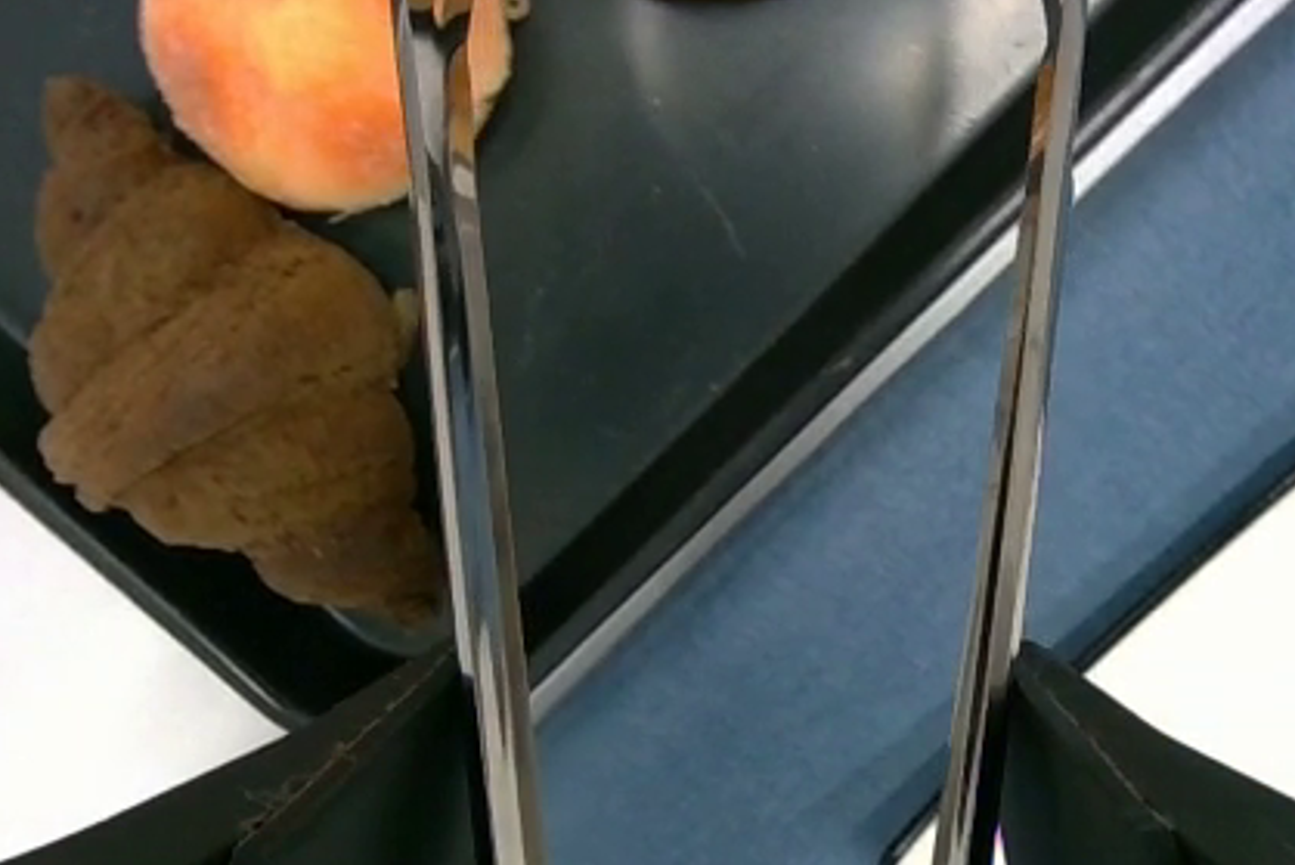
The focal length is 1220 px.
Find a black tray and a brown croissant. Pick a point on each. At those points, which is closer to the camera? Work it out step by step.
Black tray: pixel (732, 187), depth ~ 25.0 cm
Brown croissant: pixel (215, 354), depth ~ 21.6 cm
Depths: 21.6 < 25.0
Closer to the camera: brown croissant
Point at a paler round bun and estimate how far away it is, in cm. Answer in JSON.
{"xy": [264, 23], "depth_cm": 21.1}
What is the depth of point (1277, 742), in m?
0.267
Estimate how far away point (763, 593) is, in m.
0.270
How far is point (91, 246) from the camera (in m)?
0.224
